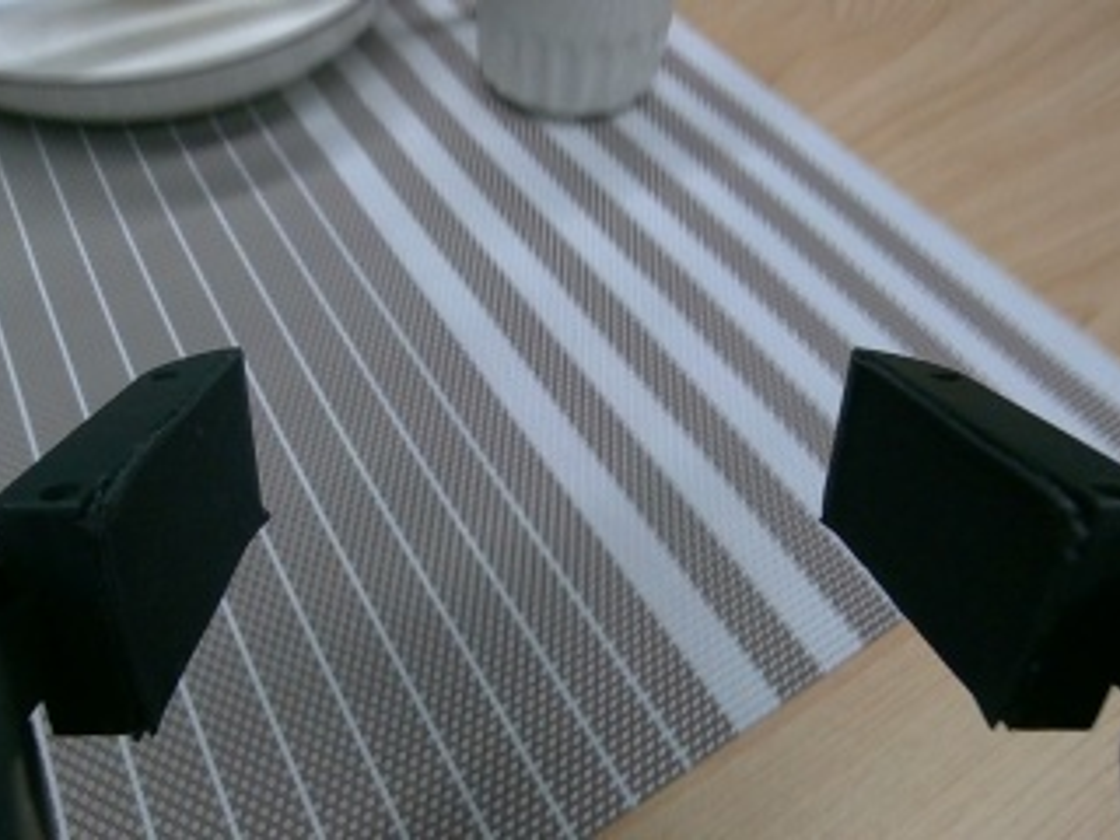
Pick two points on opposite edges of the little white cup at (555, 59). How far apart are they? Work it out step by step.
Physical size ≈ 5.7 cm
Opposite edges: (481, 59), (659, 59)
Size in the image = 659 − 481 = 178 px
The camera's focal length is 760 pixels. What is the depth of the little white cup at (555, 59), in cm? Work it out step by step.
Depth = focal length × physical size ÷ size in the image = 760 × 5.7 ÷ 178 = 24.3 cm
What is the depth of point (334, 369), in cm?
19.2
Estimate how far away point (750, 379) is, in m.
0.19
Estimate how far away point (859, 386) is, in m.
0.10
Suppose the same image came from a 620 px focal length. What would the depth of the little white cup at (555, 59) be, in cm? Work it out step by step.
Depth = focal length × physical size ÷ size in the image = 620 × 5.7 ÷ 178 = 19.9 cm
